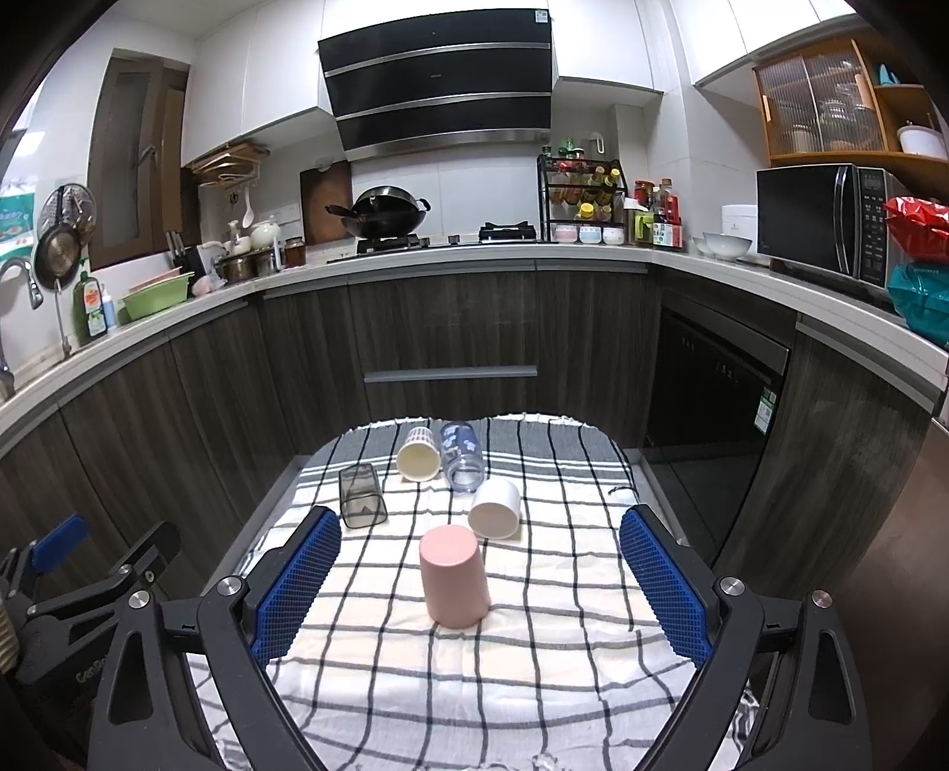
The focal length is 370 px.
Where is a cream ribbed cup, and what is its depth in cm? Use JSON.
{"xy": [419, 455], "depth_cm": 59.2}
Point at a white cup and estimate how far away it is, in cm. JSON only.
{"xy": [496, 509], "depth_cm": 45.8}
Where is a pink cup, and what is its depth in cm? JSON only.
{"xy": [454, 585], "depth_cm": 32.4}
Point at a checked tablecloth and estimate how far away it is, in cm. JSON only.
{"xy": [534, 682], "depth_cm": 28.5}
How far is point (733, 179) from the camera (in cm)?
86.6
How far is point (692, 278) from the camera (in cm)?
80.1
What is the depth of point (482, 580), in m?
0.346
